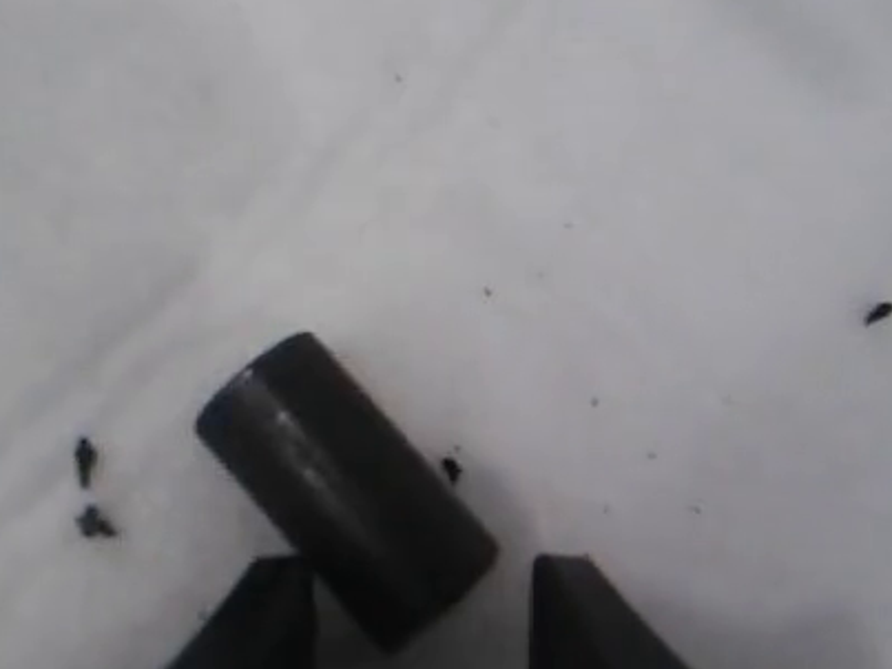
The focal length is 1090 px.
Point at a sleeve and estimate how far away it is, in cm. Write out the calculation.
Location: (346, 488)
Endpoints: (243, 371), (448, 609)
Apparent span = √((448 − 243)² + (609 − 371)²) = 314 px
Actual span ≈ 3.4 cm
Depth = focal length × actual span / apparent span = 1090 × 3.4 / 314 = 11.8 cm
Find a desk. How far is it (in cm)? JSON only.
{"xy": [718, 80], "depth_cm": 15.5}
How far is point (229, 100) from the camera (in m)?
0.141
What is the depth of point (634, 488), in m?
0.136
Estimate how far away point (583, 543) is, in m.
0.134
